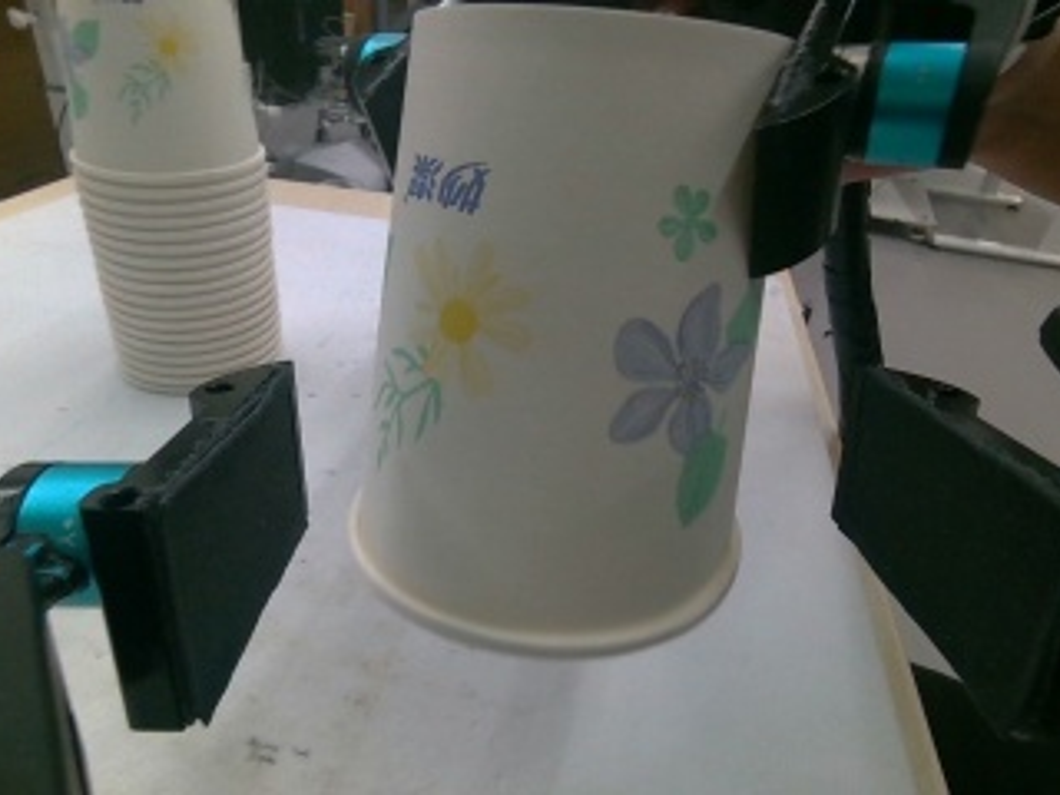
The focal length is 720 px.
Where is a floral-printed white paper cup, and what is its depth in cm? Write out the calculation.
Pixel: (548, 538)
Endpoints: (381, 314), (754, 350)
Size in pixels = √((754 − 381)² + (350 − 314)²) = 375 px
True size ≈ 5.2 cm
Depth = focal length × true size / size in pixels = 720 × 5.2 / 375 = 10.0 cm
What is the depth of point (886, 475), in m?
0.094
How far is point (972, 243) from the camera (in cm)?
253.9
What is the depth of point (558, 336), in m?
0.088
